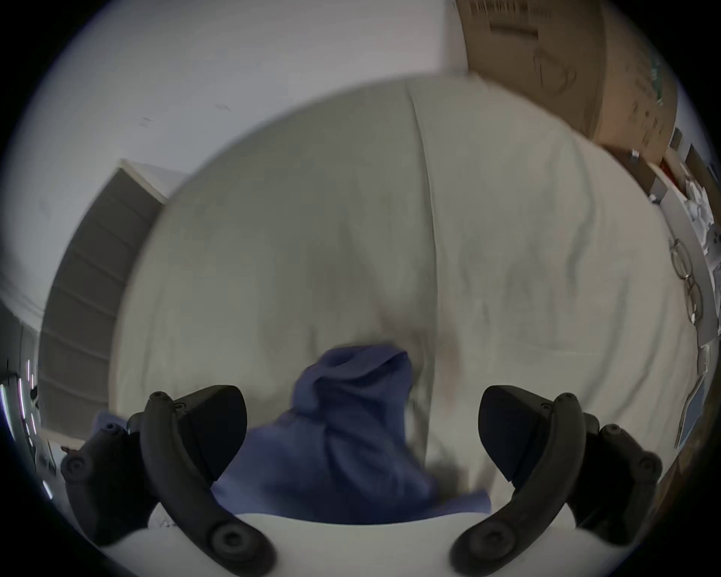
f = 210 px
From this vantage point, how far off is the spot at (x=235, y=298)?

21.6 cm.

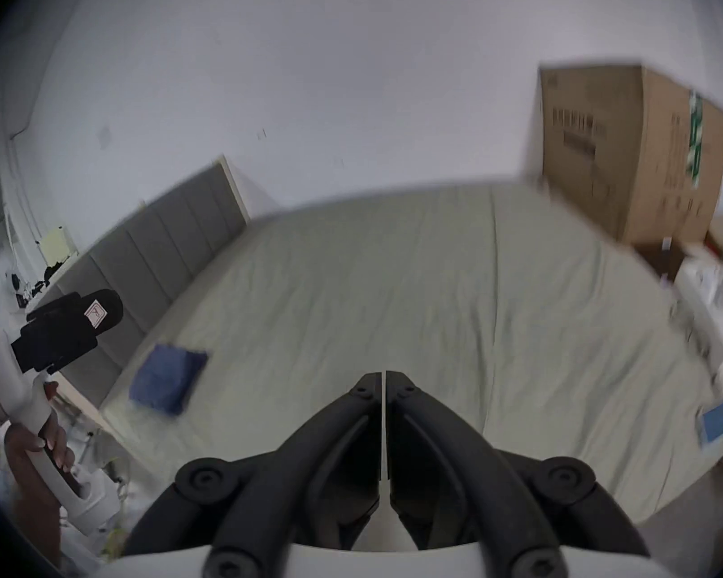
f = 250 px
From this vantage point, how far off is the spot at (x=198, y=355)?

52.3 cm.

